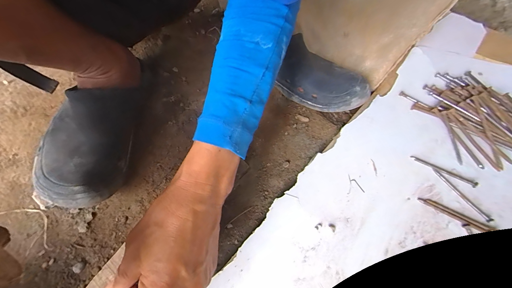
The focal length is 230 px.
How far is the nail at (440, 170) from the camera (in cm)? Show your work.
Opposite edges: (410, 157), (477, 186)
Actual size ≈ 9.4 cm
Apparent size = sqrt((477 - 410)^2 + (186 - 157)^2) = 73 px
Depth = focal length * actual size / apparent size = 230 * 9.4 / 73 = 29.6 cm
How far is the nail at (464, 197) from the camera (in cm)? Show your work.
Opposite edges: (432, 168), (491, 221)
Actual size ≈ 9.6 cm
Apparent size = sqrt((491 - 432)^2 + (221 - 168)^2) = 79 px
Depth = focal length * actual size / apparent size = 230 * 9.6 / 79 = 27.9 cm
